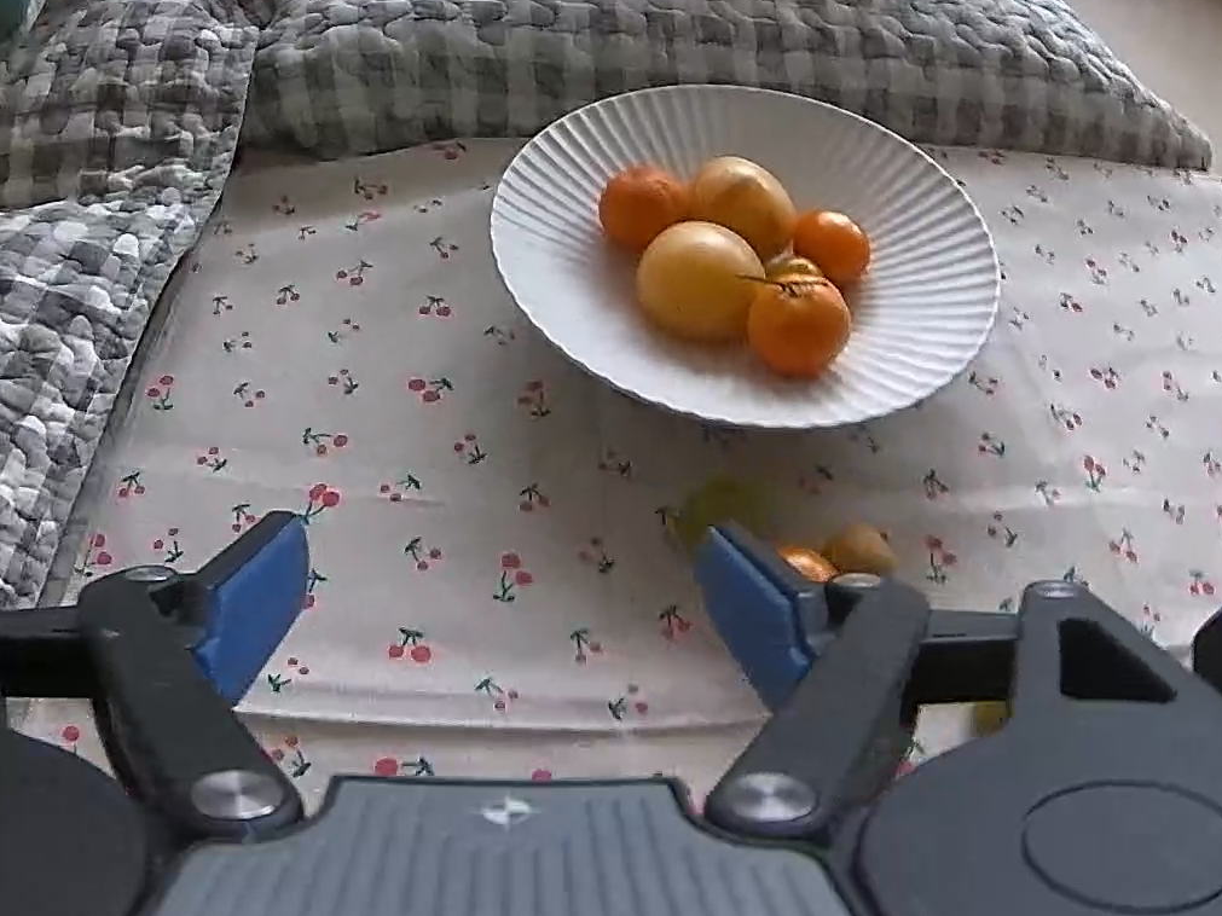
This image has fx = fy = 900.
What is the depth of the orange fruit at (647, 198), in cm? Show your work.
Real span ~ 3.7 cm
Opposite edges: (604, 230), (676, 177)
Span in pixels = sqrt((676 - 604)**2 + (230 - 177)**2) = 89 px
Distance from the camera = focal length * real span / span in pixels = 900 * 3.7 / 89 = 37.4 cm
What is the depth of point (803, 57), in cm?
44.7
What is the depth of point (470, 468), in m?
0.323
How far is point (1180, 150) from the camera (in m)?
0.451
